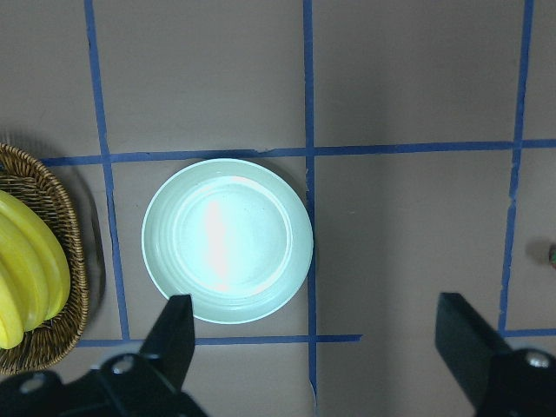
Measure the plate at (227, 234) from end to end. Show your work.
True span ≈ 19.8 cm
Opposite edges: (142, 241), (312, 241)
Apparent span = 312 - 142 = 170 px
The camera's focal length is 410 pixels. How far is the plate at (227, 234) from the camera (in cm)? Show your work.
Distance from the camera = focal length · true span / apparent span = 410 · 19.8 / 170 = 47.8 cm
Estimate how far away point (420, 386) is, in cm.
53.3
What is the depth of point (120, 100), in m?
0.462
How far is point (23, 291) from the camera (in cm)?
42.5
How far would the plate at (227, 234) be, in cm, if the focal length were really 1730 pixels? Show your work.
Distance from the camera = focal length · true span / apparent span = 1730 · 19.8 / 170 = 201.5 cm
